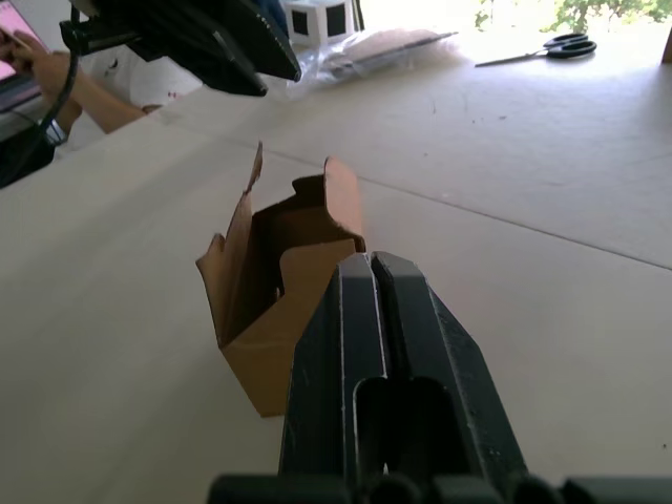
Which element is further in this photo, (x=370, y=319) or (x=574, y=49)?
(x=574, y=49)

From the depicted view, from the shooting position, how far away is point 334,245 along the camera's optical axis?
15.3cm

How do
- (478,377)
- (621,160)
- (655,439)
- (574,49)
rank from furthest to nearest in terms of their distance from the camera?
1. (574,49)
2. (621,160)
3. (655,439)
4. (478,377)

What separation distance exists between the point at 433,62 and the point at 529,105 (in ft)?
0.649

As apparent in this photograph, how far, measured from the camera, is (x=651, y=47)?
1.459 ft

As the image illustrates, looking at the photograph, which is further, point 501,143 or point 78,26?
point 501,143

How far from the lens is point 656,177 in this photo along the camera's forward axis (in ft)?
0.897

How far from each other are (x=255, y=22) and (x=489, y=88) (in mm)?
340

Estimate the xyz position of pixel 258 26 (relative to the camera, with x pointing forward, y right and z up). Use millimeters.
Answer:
(192, -37, 106)

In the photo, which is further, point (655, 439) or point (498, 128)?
point (498, 128)

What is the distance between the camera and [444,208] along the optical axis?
0.985 feet

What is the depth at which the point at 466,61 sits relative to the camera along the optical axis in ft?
1.718

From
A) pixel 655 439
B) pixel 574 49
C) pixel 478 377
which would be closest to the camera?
pixel 478 377

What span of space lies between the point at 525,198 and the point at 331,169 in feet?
0.557

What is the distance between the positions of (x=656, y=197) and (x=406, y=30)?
399 mm

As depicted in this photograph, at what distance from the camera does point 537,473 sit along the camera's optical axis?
6.07 inches

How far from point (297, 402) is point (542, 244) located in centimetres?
23.1

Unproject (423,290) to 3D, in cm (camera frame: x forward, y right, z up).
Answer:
(7.5, 1.6, -0.7)

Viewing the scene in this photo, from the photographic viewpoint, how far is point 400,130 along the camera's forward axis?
421 millimetres

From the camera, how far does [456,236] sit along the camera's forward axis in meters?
0.273

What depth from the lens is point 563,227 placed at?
25.8 cm

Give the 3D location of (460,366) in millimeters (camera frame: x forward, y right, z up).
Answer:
(63, 19, -18)

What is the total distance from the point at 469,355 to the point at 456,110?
0.412 metres
